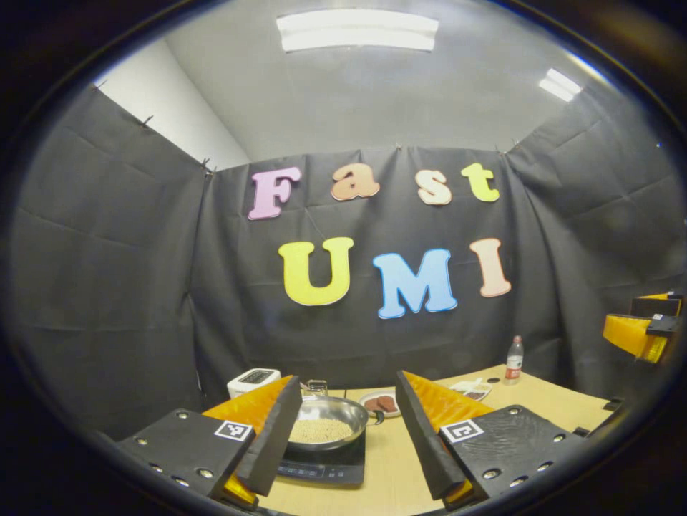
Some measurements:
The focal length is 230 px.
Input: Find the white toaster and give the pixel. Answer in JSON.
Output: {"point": [253, 380]}
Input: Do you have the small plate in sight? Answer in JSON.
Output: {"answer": true}
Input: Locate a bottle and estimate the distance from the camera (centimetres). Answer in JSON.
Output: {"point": [514, 360], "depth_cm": 57}
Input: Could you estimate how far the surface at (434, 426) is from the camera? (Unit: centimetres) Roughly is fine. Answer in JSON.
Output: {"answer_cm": 7}
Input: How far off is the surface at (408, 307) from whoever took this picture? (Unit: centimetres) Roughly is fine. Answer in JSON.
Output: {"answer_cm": 98}
